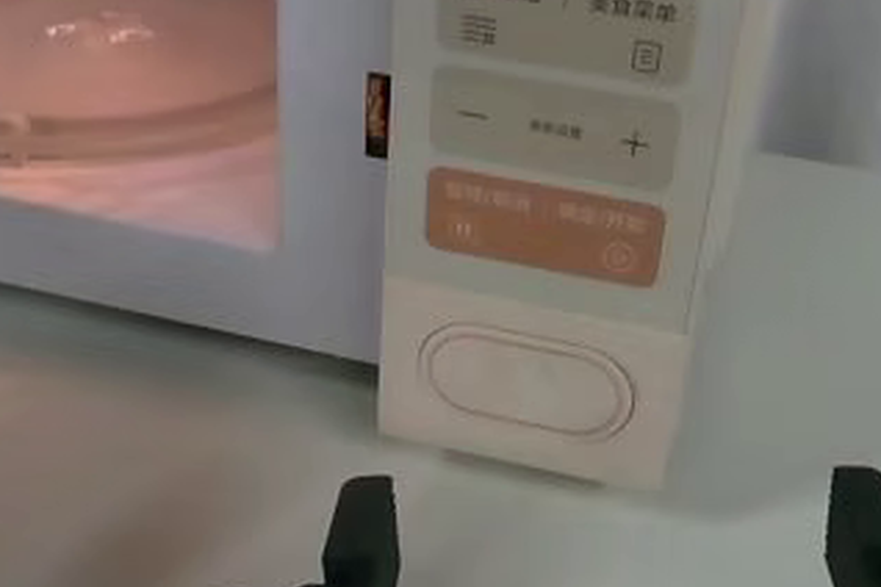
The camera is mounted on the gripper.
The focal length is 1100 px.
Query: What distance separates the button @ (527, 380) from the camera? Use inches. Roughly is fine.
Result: 11 in
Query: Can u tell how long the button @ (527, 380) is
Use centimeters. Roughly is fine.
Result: 6 cm
